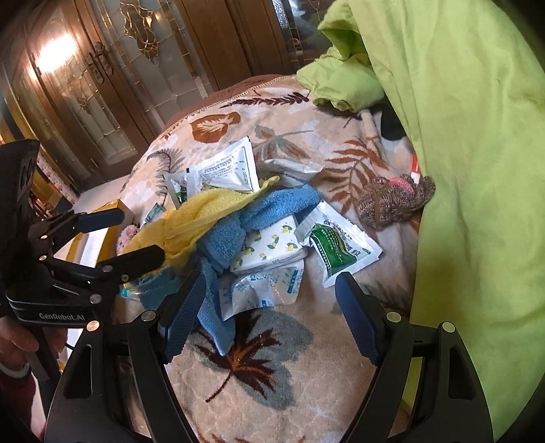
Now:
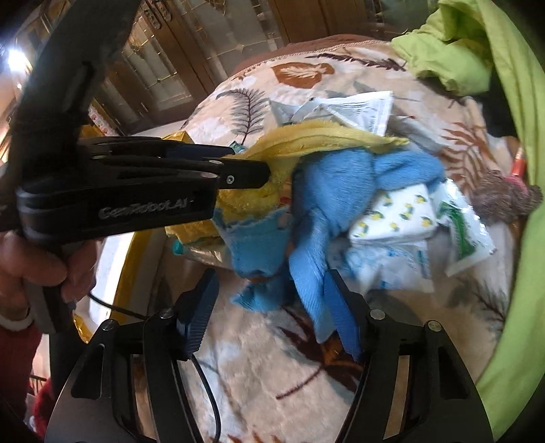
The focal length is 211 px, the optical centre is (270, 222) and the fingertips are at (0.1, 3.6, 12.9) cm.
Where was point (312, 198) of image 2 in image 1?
[200, 250]
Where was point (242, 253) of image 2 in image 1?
[147, 301]
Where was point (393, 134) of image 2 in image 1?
[271, 175]
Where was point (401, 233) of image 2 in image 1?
[269, 260]
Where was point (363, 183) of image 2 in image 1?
[234, 233]
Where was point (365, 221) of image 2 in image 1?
[241, 256]
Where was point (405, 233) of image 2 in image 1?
[272, 260]
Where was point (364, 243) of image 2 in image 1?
[244, 273]
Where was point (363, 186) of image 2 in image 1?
[234, 235]
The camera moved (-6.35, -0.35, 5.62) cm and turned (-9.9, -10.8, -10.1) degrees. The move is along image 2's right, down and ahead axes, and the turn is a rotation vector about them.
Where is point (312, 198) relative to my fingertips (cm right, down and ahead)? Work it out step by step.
In image 1: (200, 250)
Lens distortion: too large to triangulate
Depth by eye: about 13.9 cm
Right of the camera: about 2.9 cm
Down from the camera: about -1.7 cm
Offset = (right, down, depth) - fingertips = (2.9, -1.7, 13.9) - (0.1, 3.6, 12.9) = (2.8, -5.3, 1.0) cm
Is that point where the fingertips would close? no
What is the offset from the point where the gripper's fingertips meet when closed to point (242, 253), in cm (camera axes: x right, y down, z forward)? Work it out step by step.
In image 1: (147, 301)
Lens distortion: too large to triangulate
Depth by eye: about 13.1 cm
Right of the camera = (x - centre x) * depth / focal length = (242 - 270) * 13.1 / 211 = -1.7 cm
Down from the camera = (y - centre y) * depth / focal length = (253 - 222) * 13.1 / 211 = 1.9 cm
Offset = (right, down, depth) - fingertips = (-1.7, 1.9, 13.1) - (0.1, 3.6, 12.9) = (-1.8, -1.7, 0.2) cm
Is that point where the fingertips would close? maybe
